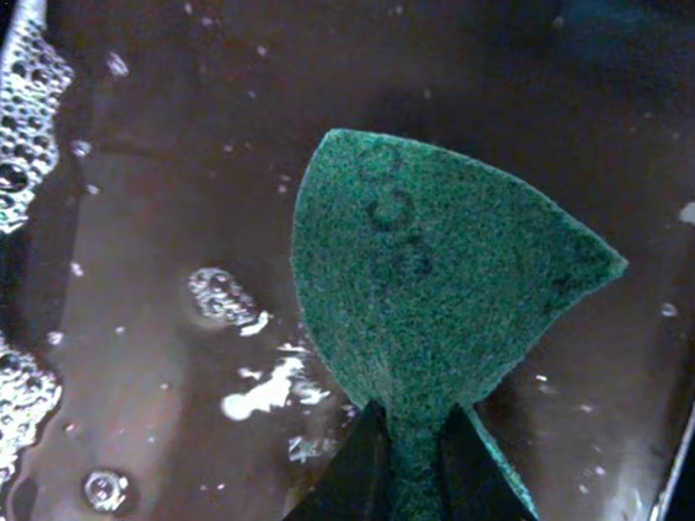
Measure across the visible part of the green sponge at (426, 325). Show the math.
Physical size ≈ 5.2 cm
Endpoints: (293, 225), (500, 380)
Size in pixels = √((500 − 293)² + (380 − 225)²) = 259 px
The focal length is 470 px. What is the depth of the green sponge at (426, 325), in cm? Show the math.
Distance from the camera = focal length × physical size / size in pixels = 470 × 5.2 / 259 = 9.4 cm
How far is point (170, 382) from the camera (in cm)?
12.0
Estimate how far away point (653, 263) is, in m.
0.116
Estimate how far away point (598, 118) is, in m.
0.112
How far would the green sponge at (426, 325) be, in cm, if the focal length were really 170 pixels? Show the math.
Distance from the camera = focal length × physical size / size in pixels = 170 × 5.2 / 259 = 3.4 cm
